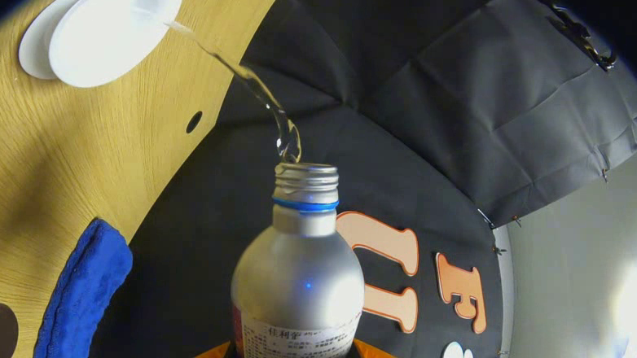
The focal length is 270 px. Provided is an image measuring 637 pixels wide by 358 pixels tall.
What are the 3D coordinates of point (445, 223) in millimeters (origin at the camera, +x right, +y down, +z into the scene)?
(465, 160, 860)

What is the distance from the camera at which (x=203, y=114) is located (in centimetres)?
52.3

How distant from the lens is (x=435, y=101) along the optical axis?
81.0 cm

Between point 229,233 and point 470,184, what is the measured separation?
1.04 meters

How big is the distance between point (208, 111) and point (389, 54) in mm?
585

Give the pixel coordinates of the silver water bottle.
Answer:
(299, 294)

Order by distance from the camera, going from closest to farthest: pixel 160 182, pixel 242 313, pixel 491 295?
pixel 242 313 < pixel 160 182 < pixel 491 295

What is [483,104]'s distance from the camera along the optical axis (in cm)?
76.8

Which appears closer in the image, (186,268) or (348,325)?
(348,325)

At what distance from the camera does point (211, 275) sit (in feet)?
1.33

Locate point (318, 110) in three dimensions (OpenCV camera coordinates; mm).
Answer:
(5, -243, 783)

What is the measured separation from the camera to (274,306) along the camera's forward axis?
8.0cm

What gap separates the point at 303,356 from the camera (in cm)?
8.0

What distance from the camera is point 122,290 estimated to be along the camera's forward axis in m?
0.32

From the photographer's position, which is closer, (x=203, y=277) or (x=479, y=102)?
(x=203, y=277)

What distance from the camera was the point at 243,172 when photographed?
1.873 feet

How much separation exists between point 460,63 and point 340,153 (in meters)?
0.56

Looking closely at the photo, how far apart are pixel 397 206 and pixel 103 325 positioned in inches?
31.79
